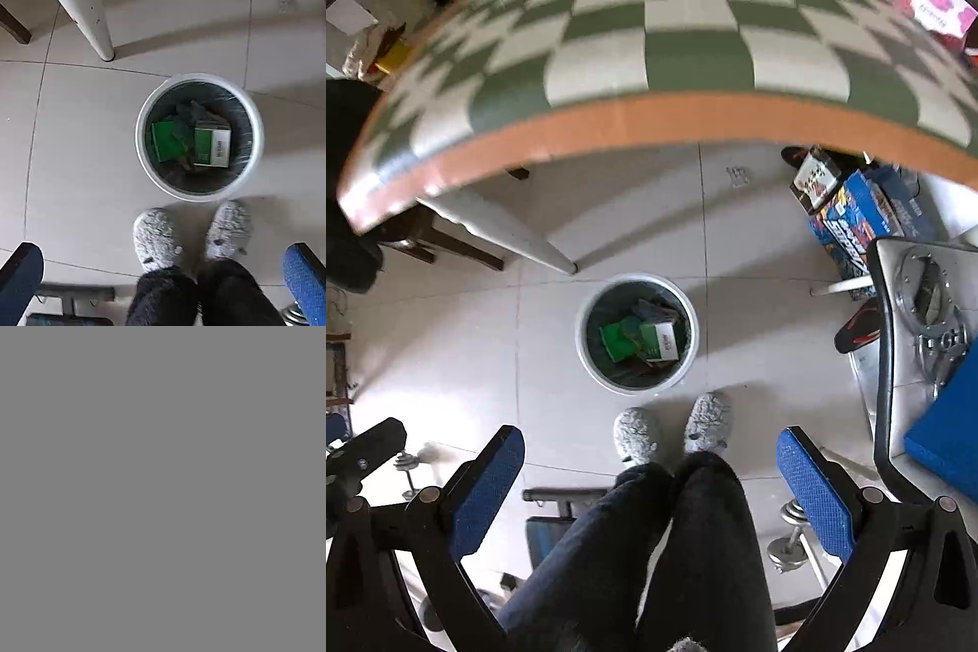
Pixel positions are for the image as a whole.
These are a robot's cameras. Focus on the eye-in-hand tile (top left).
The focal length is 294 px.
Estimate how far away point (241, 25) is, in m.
0.820
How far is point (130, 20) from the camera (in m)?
0.806
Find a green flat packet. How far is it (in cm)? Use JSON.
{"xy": [167, 140], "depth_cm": 64.8}
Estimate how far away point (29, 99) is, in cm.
80.1
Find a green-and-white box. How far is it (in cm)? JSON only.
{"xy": [212, 146], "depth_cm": 63.0}
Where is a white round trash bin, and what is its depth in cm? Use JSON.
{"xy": [248, 140], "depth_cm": 59.8}
